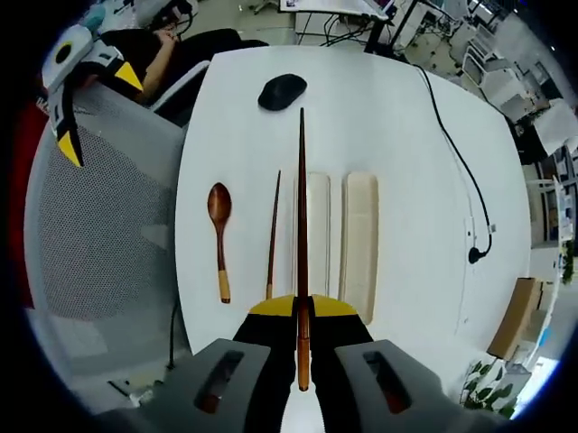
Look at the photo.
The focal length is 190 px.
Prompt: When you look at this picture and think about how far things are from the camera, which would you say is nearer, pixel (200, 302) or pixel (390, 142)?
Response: pixel (200, 302)

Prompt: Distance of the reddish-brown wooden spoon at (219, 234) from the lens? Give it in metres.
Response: 0.267

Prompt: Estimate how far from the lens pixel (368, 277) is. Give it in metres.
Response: 0.256

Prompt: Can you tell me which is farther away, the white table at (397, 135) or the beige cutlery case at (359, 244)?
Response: white table

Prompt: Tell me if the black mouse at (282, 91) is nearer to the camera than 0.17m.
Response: Nope

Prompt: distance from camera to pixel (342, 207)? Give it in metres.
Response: 0.290

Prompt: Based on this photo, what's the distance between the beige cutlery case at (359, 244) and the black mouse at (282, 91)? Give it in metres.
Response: 0.288

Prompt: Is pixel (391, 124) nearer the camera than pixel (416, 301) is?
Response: Nope

